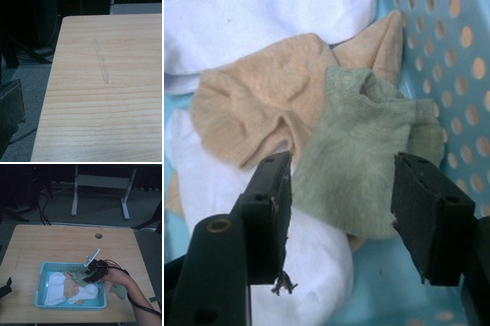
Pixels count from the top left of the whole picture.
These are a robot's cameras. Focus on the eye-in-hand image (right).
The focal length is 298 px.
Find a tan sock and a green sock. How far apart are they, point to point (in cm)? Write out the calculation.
Tan sock: at (253, 114), depth ~ 17.1 cm
Green sock: at (359, 175), depth ~ 14.9 cm
Gap across the image ~ 6.7 cm
Depth gap = 17.1 - 14.9 = 2.2 cm
Total distance = sqrt(gap across the image**2 + depth gap**2) = sqrt(6.7**2 + 2.2**2) = 7.1 cm
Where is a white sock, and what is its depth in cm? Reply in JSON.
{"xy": [311, 257], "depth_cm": 15.6}
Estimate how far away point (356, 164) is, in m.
0.150
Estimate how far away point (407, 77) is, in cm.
18.8
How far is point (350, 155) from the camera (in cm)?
15.2
